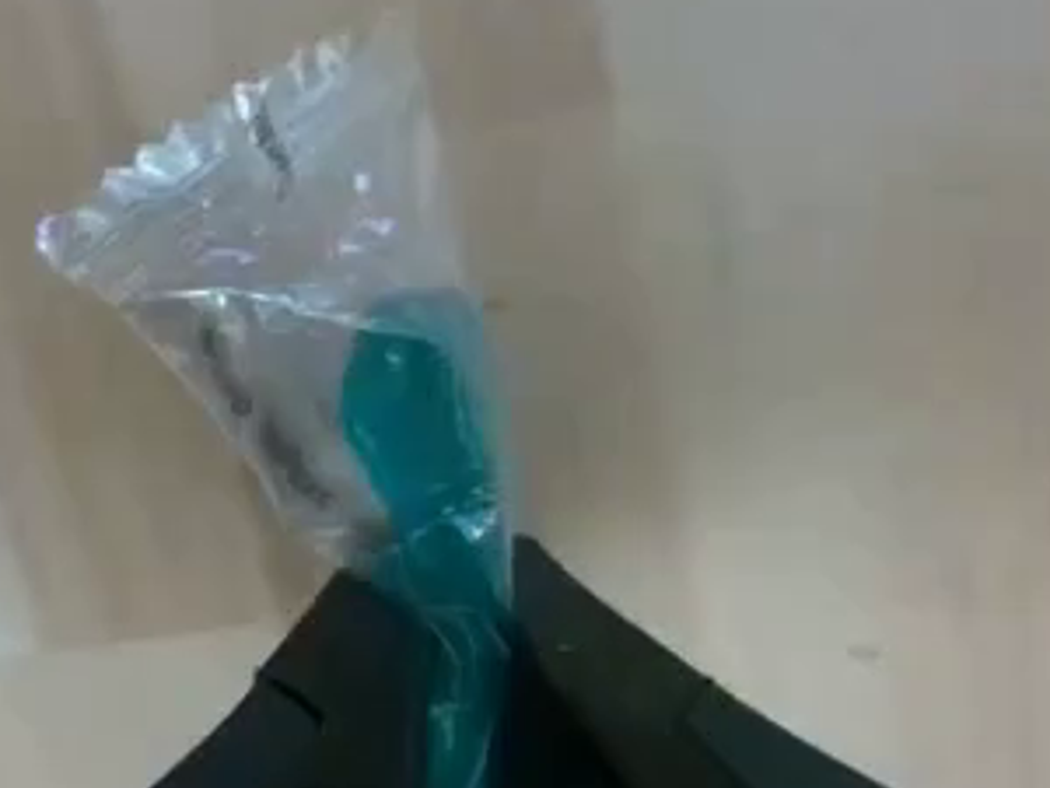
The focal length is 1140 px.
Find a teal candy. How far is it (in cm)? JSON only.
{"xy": [414, 383], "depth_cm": 9.4}
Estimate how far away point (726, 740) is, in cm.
6.7
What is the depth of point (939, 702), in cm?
11.6
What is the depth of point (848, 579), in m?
0.11
